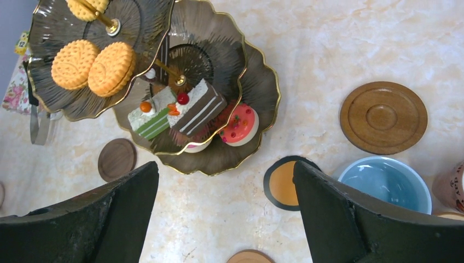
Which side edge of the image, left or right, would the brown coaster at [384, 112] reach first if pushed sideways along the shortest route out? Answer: right
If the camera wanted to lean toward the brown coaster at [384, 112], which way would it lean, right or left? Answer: right
